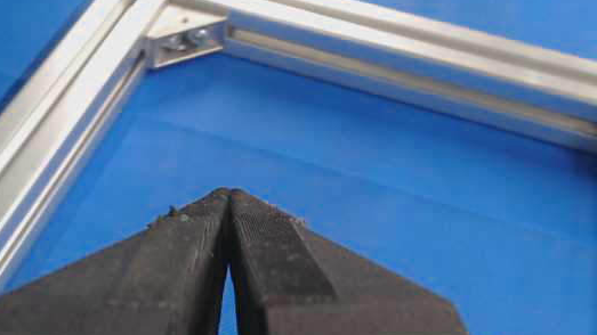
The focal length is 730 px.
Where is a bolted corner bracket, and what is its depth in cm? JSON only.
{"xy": [184, 32], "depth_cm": 33.4}
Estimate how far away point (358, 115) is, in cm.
33.5
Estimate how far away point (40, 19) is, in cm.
36.6
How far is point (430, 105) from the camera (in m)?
0.336
